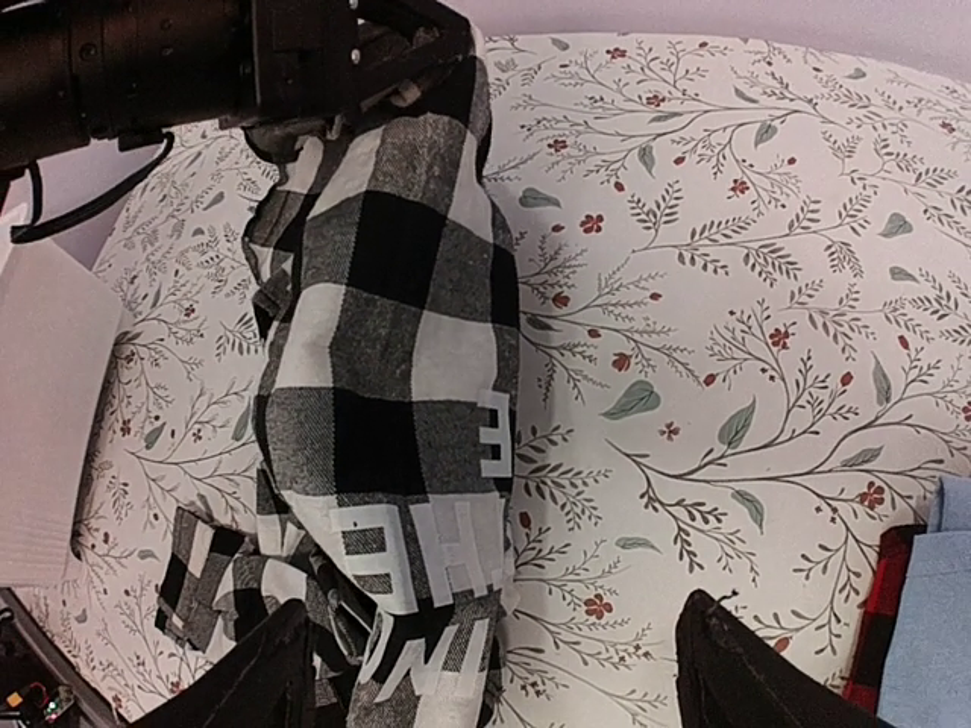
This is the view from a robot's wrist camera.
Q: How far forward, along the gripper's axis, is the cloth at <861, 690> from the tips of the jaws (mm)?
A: 22 millimetres
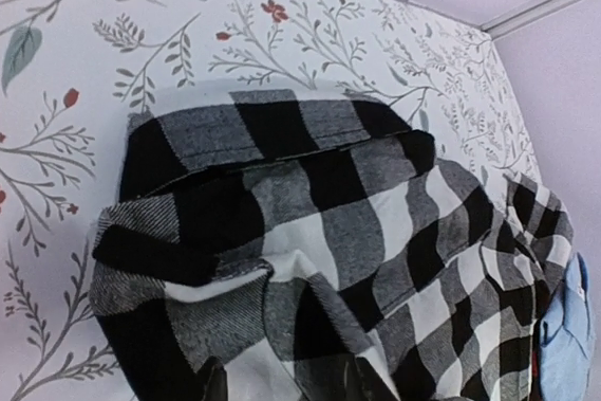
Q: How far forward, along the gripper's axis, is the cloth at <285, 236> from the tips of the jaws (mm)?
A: 69 millimetres
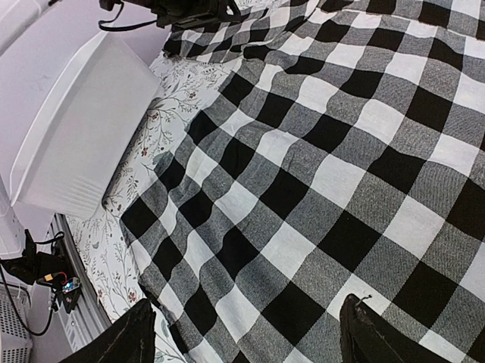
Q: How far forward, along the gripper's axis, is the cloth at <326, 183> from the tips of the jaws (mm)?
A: 138 millimetres
